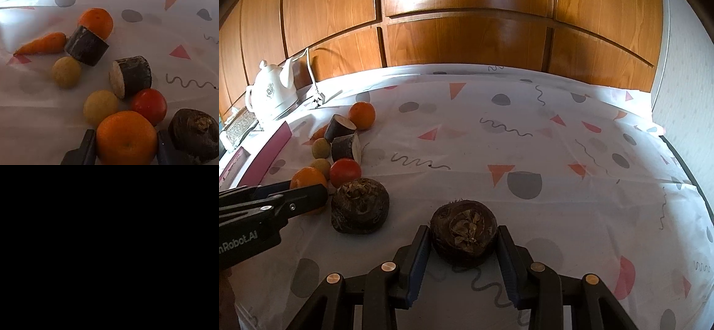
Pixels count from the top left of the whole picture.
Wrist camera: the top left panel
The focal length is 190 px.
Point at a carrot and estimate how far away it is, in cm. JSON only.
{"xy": [42, 44], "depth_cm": 17.5}
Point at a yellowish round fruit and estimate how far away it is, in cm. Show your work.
Position in the image: (100, 107)
Edge pixels: (84, 117), (114, 95)
Apparent span = sqrt((114 - 84)**2 + (117 - 95)**2) = 37 px
Physical span ~ 2.8 cm
Depth = focal length * physical span / apparent span = 190 * 2.8 / 37 = 14.4 cm
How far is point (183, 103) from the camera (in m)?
0.171
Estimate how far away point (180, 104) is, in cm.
17.0
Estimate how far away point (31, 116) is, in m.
0.134
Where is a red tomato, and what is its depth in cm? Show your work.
Position in the image: (149, 105)
Edge pixels: (136, 94), (165, 115)
Apparent span = sqrt((165 - 136)**2 + (115 - 94)**2) = 36 px
Physical span ~ 2.8 cm
Depth = focal length * physical span / apparent span = 190 * 2.8 / 36 = 14.8 cm
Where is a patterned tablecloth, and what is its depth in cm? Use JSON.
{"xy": [204, 66], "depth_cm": 21.2}
